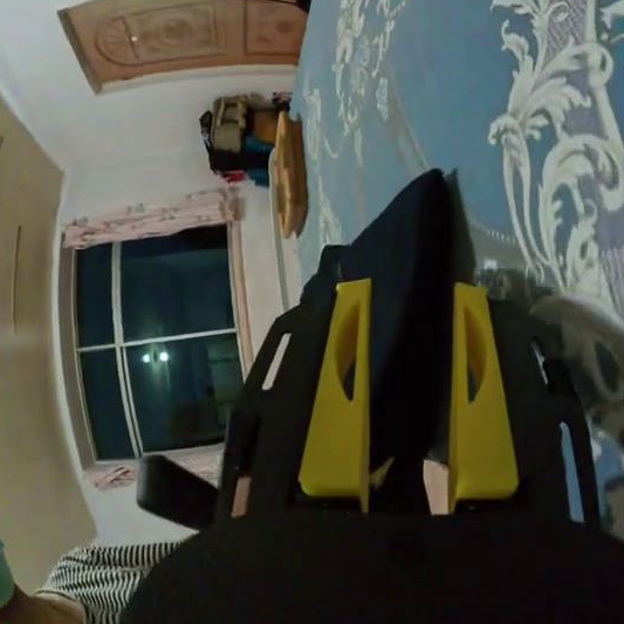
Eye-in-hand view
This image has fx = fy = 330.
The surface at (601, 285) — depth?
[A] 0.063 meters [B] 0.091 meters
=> B
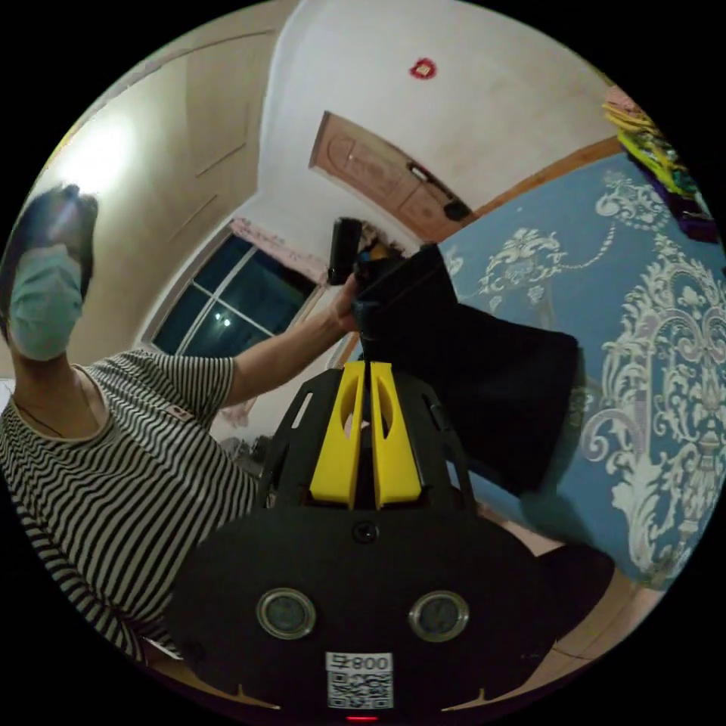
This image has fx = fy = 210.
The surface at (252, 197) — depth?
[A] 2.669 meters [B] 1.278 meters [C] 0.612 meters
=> A
